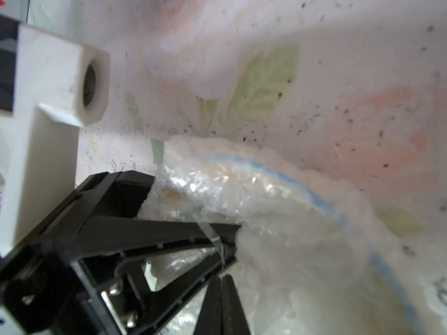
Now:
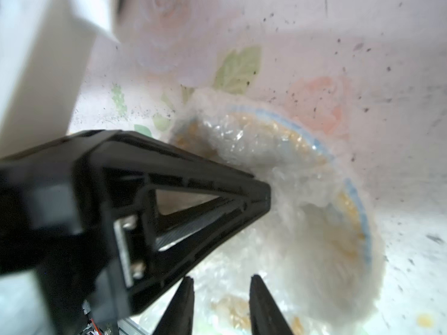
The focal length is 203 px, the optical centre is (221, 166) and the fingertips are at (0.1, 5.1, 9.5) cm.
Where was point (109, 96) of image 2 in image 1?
[124, 107]
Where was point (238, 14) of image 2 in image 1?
[264, 2]
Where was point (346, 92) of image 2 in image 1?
[439, 110]
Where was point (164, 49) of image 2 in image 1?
[175, 53]
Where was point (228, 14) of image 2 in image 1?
[250, 3]
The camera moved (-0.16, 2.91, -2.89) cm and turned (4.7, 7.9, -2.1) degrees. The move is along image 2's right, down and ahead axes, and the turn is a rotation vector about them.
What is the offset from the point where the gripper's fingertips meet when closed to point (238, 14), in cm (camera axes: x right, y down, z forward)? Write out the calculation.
In image 1: (264, 2)
Lens distortion: small, but non-square pixels can throw off triangulation
Depth ≈ 13.8 cm
Right of the camera ≈ 1.1 cm
Down from the camera ≈ -9.6 cm
From the fingertips = (right, down, depth) − fingertips = (1.1, -9.6, 13.8) − (0.1, 5.1, 9.5) = (1.0, -14.7, 4.3) cm
Between the fingers? no
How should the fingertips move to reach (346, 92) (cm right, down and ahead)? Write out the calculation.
In image 1: (439, 110)
Lens distortion: small
Without the rotation = (439, 110) rotated by (-4.7, -7.9, 2.1) degrees = (385, 140)
Shift in y = 140 − 92 = 48 px
Pixels from centre = 140 − 166 = -26 px
Depth = (focal length × move down − pixels from centre × move ahead) / shift = (203 × 2.91 − (-26) × (-2.89)) / 48 = (590.73 − 75.14) / 48 = 515.59 / 48 = 10.7 cm
Right of the camera ≈ 6.6 cm
Down from the camera ≈ -3.7 cm
From the fingertips = (right, down, depth) − fingertips = (6.6, -3.7, 10.7) − (0.1, 5.1, 9.5) = (6.5, -8.8, 1.2) cm
Between the fingers? no
